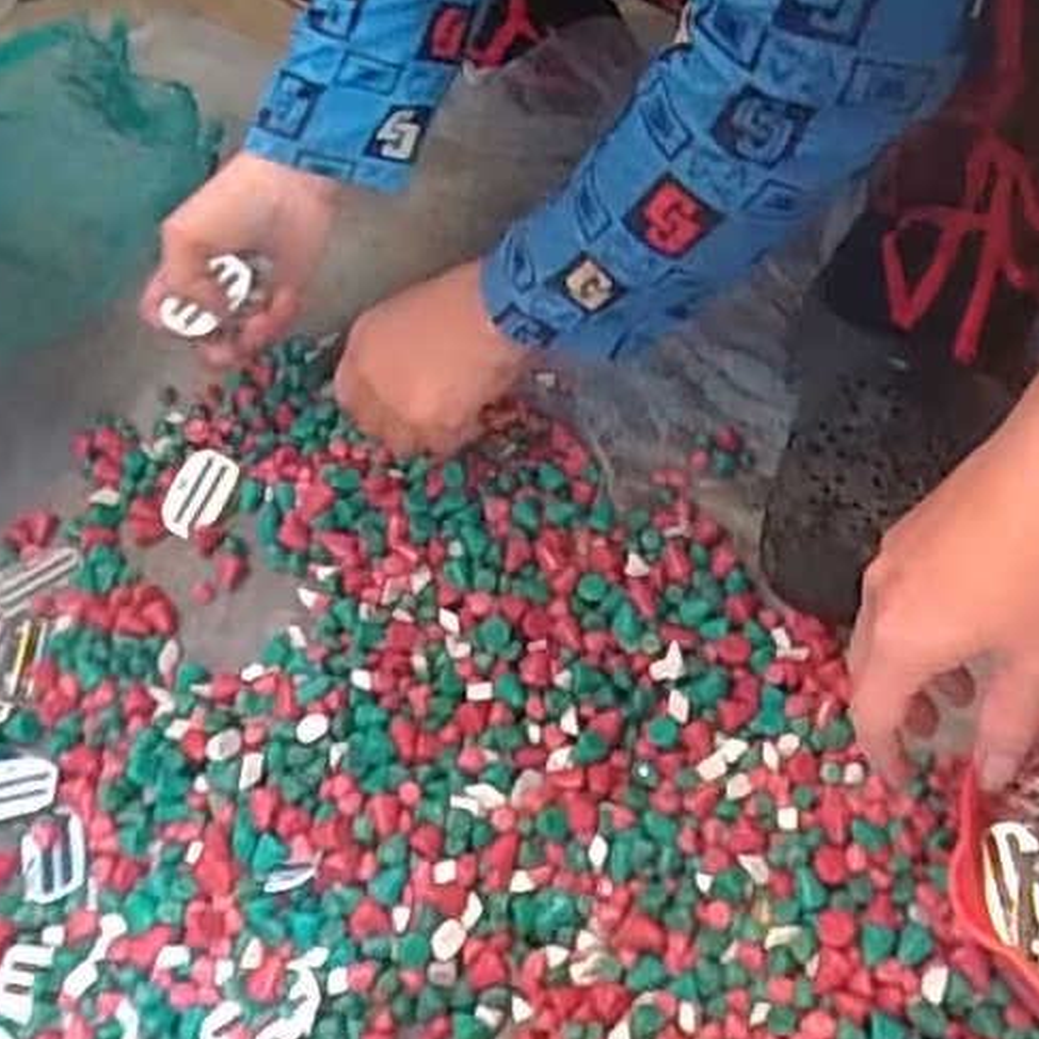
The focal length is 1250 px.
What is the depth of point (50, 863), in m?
0.548
